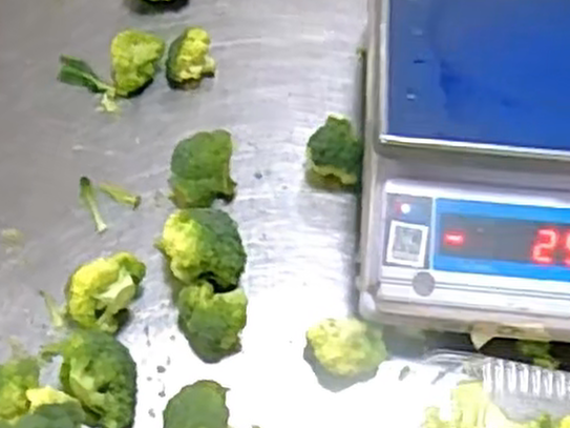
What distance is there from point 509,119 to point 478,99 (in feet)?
0.082

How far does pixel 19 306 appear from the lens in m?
0.582

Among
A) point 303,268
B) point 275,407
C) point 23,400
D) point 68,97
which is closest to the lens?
point 23,400

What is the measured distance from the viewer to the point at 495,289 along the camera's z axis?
1.807 ft

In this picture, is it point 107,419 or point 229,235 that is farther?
point 229,235

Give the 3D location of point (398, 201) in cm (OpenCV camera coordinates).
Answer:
(7.4, -0.8, 55.8)

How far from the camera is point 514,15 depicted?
1.939 ft

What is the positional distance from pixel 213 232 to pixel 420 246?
0.137 meters

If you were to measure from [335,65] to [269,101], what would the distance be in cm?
6.8

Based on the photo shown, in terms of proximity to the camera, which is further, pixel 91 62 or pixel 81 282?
pixel 91 62

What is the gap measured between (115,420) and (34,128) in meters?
0.261

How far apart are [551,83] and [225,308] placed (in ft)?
0.877

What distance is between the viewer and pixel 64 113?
675 millimetres

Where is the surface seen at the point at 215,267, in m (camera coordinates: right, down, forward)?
(-0.047, 0.036, 0.563)

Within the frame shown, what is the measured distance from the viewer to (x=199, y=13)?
763 mm

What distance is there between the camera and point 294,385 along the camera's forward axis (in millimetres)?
566

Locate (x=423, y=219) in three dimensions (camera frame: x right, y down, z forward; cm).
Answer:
(9.1, 0.4, 55.9)

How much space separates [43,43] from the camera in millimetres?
714

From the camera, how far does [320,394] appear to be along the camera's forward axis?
56.5cm

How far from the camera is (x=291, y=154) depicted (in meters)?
0.670

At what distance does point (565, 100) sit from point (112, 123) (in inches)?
13.49

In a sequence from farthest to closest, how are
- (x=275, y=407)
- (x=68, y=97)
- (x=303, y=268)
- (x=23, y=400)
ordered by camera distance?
(x=68, y=97)
(x=303, y=268)
(x=275, y=407)
(x=23, y=400)
